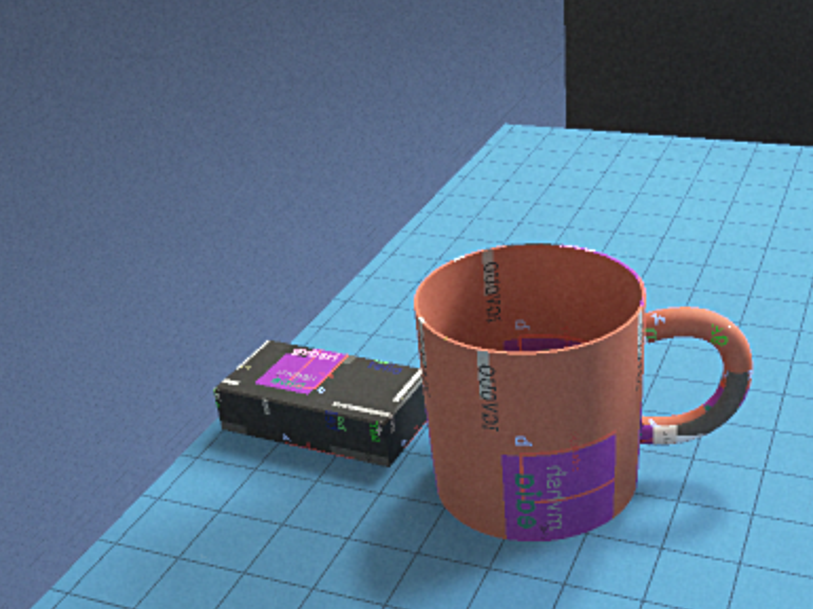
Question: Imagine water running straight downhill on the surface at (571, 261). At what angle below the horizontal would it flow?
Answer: 90 deg

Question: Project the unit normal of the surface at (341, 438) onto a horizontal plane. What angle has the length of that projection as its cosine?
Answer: 0 deg

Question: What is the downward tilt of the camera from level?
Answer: 28 deg

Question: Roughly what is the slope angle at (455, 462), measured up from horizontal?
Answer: 88 deg

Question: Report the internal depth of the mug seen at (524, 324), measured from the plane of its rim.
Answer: 7 cm

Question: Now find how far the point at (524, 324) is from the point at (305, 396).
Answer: 9 cm

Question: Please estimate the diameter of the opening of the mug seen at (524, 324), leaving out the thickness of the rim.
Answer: 7 cm

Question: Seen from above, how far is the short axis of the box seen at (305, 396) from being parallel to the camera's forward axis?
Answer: 27 deg

